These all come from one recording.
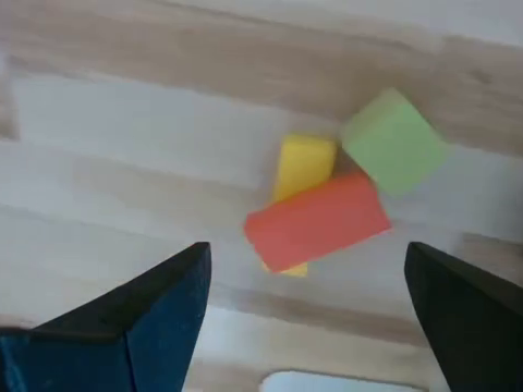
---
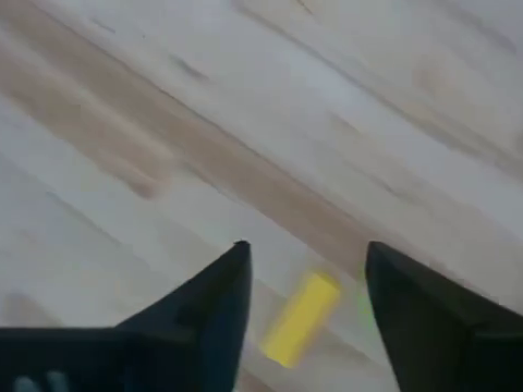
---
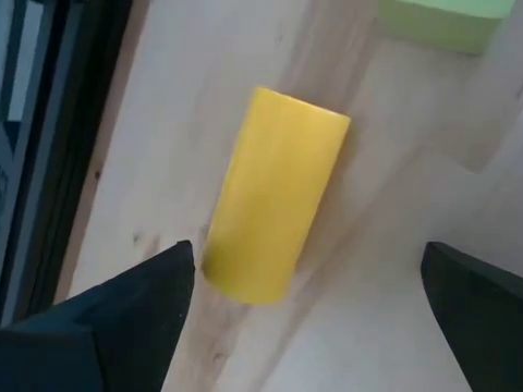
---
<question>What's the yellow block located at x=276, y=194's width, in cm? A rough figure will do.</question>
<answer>~3 centimetres.</answer>
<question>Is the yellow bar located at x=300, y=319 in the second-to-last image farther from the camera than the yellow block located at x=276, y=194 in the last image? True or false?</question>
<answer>True.</answer>
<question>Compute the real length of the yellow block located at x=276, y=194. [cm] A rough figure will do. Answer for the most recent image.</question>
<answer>~6 centimetres.</answer>
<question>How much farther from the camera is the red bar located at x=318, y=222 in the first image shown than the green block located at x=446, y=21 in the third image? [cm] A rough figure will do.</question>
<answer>8 centimetres.</answer>
